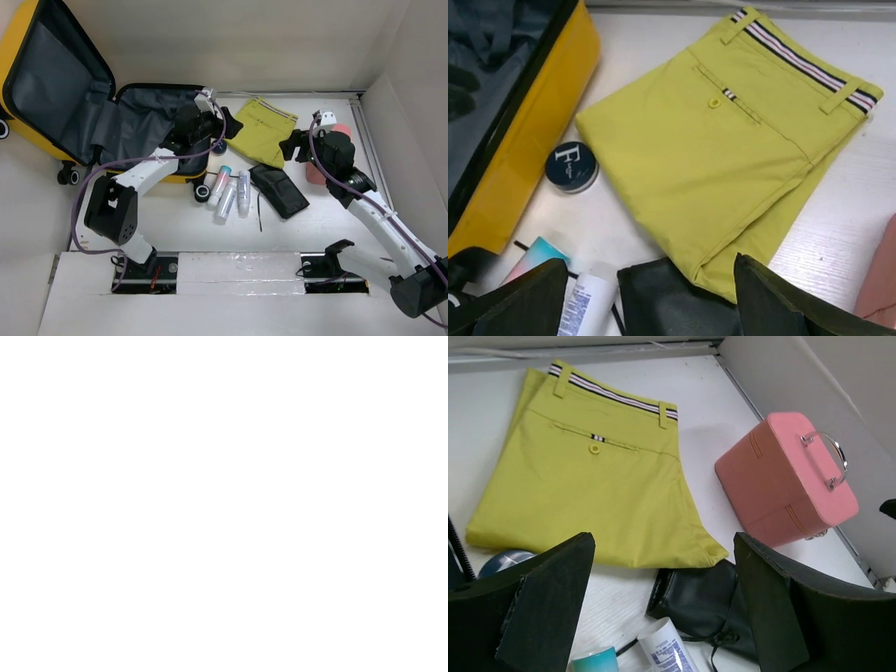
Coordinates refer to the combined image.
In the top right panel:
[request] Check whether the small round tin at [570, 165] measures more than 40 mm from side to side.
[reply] Yep.
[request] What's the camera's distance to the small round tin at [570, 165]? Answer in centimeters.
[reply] ~45.7 cm.
